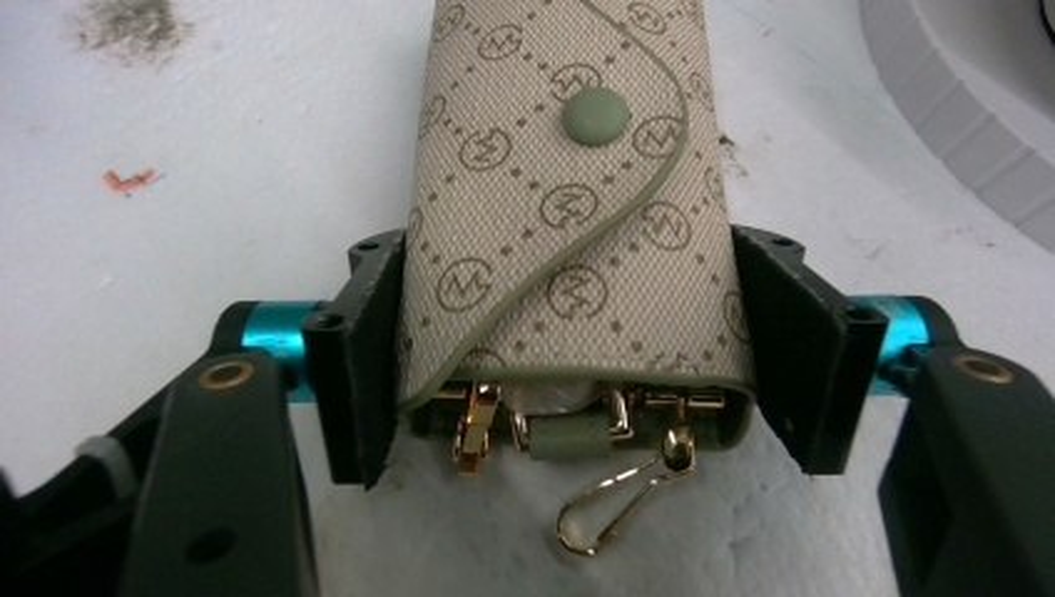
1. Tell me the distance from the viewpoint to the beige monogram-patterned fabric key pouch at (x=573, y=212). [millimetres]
75 millimetres.
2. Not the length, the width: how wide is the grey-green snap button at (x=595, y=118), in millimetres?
10 millimetres.
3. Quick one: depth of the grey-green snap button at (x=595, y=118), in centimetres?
8.0 centimetres.
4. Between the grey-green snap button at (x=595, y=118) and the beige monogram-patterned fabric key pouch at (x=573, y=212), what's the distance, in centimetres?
1.6 centimetres.
